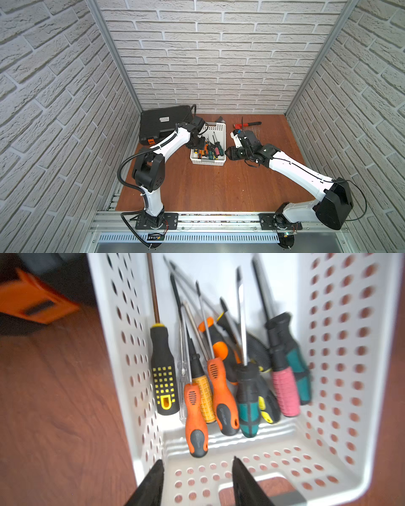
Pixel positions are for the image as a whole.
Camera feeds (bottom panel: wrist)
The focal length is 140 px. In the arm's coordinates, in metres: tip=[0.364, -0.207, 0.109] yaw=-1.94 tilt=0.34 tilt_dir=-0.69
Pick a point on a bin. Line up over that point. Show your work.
Bin: at (109, 331)
Where the gripper would land: (191, 419)
Error right in the picture ~ -0.055 m
Error up in the picture ~ 0.082 m
Picture right, in the arm's axes = (cos(yaw), sin(yaw)) = (cos(-1.94), sin(-1.94)) = (-0.361, -0.933)
Picture up, in the arm's axes = (-sin(yaw), cos(yaw)) = (0.933, -0.361)
Move = error right * picture right + error up * picture up = -0.055 * (-0.361, -0.933) + 0.082 * (0.933, -0.361) = (0.096, 0.022) m
Goal = tip + move = (0.364, -0.207) + (0.096, 0.022) = (0.460, -0.185) m
Length of the move = sqrt(0.096**2 + 0.022**2) = 0.098 m
Already lined up (within 0.02 m)? 0.098 >= 0.02, so no
